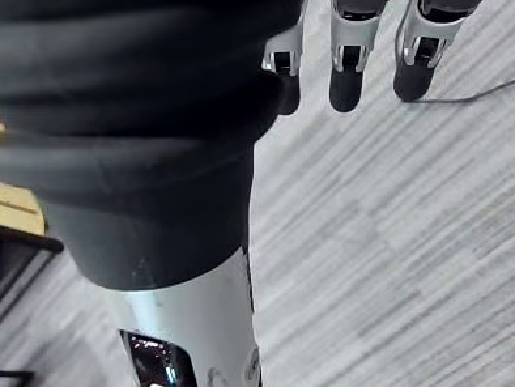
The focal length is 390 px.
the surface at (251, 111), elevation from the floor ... 63 centimeters
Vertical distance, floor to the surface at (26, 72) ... 65 centimeters
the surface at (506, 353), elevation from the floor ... 0 centimeters
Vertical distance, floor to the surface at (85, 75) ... 65 centimeters
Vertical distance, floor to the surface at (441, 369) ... 0 centimeters
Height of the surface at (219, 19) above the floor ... 64 centimeters
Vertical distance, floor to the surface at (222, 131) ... 63 centimeters
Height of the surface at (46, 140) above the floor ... 65 centimeters
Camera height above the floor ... 67 centimeters
